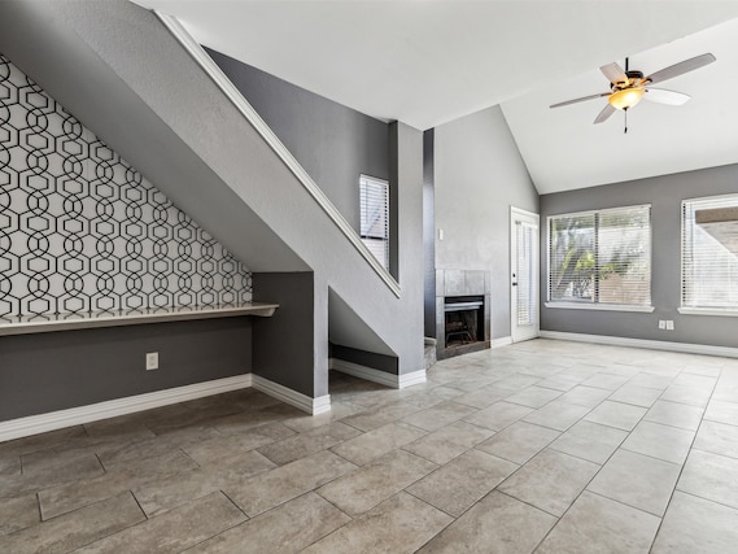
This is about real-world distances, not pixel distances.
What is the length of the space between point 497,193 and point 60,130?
16.1 feet

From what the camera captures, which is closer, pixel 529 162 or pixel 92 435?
pixel 92 435

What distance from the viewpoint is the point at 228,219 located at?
9.19 feet

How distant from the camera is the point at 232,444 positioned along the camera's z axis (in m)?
2.37

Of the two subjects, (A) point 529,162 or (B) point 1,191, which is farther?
(A) point 529,162

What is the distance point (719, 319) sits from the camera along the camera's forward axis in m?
4.85

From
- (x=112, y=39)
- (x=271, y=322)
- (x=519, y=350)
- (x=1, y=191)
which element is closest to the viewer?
(x=112, y=39)

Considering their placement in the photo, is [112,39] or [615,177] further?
[615,177]

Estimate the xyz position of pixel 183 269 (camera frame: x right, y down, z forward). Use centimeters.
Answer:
(-143, -6, 313)

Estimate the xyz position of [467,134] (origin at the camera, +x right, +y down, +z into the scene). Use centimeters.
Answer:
(132, -189, 519)

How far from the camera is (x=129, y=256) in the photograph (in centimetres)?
286

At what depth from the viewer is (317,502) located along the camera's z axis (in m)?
1.76

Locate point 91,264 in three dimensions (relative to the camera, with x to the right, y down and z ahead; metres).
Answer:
(-1.84, -0.09, 2.70)

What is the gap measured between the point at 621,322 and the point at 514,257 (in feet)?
5.88

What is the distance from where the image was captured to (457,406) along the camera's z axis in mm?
2997

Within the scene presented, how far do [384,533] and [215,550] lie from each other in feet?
2.04

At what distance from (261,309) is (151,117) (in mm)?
1502

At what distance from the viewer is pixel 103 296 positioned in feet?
9.04

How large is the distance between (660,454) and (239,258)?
3240 mm

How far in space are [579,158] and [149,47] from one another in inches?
217

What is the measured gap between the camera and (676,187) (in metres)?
5.17

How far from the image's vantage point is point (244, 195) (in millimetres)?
2451

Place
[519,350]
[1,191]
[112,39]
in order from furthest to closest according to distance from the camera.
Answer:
[519,350] > [1,191] > [112,39]
